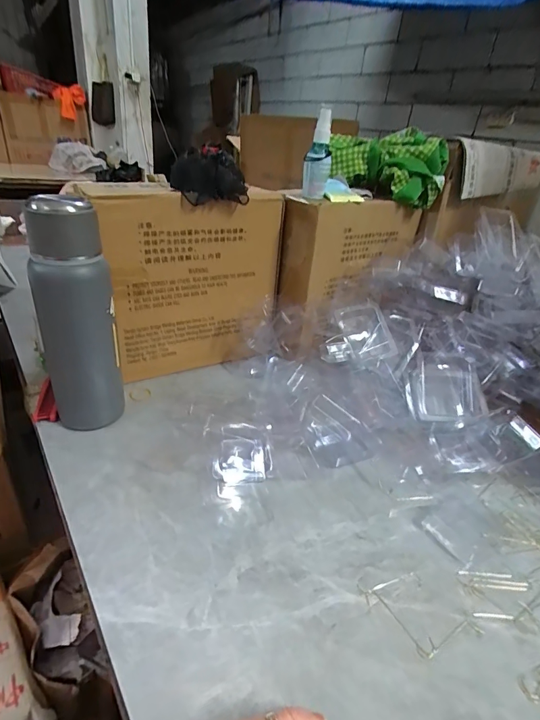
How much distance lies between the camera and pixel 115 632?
30.6 cm

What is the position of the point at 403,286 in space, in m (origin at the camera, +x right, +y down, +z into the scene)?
(0.238, -0.132, 0.690)

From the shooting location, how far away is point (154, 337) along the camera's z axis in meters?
0.59

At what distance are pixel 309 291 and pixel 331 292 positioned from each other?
5.2 centimetres

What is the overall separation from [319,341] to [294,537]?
1.204 feet

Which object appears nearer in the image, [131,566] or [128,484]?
[131,566]

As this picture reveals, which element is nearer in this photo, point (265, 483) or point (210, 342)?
point (265, 483)

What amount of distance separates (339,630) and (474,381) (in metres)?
0.37

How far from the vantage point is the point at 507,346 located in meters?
0.64

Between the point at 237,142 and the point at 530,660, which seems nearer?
the point at 530,660

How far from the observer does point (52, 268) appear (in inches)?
15.90

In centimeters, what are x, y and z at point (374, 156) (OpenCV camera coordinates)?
(18.2, -35.3, 67.1)

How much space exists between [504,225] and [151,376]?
24.56 inches

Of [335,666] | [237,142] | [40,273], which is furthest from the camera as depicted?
[237,142]

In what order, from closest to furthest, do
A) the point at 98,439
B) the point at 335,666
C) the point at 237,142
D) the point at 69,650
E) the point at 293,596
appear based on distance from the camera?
the point at 335,666 < the point at 293,596 < the point at 98,439 < the point at 69,650 < the point at 237,142

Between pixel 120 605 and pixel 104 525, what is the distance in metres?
0.09

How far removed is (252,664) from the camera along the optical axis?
0.30m

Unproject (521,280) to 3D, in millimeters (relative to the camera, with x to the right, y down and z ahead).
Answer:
(397, -125, 611)

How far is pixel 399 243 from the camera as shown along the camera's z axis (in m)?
0.73

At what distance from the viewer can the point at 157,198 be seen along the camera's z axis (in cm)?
50.3

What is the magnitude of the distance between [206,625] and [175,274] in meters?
0.43

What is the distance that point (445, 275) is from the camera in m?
0.67

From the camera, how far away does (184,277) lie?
1.892 feet
